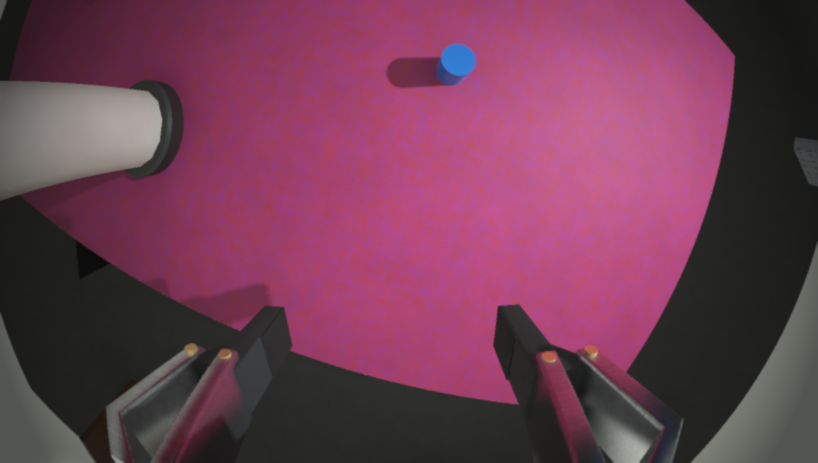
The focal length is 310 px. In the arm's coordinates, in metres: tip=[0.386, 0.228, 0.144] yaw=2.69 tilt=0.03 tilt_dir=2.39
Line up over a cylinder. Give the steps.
Cylinder: at (455, 64)
Where the gripper would land: (395, 240)
Gap right in the picture ≈ 0.043 m
Gap up in the picture ≈ 0.127 m
Picture right, in the arm's axes = (cos(yaw), sin(yaw)) = (cos(2.69), sin(2.69)) = (-0.900, 0.436)
Picture up, in the arm's axes = (-sin(yaw), cos(yaw)) = (-0.436, -0.900)
Move = gap right × picture right + gap up × picture up = 0.043 × (-0.900, 0.436) + 0.127 × (-0.436, -0.900) = (-0.094, -0.096) m
Target = tip + move = (0.386, 0.228) + (-0.094, -0.096) = (0.292, 0.132) m
Length of the move = √((-0.094)² + (-0.096)²) = 0.134 m
Lined up before moving (within 0.02 m)? 0.134 ≥ 0.02, so no
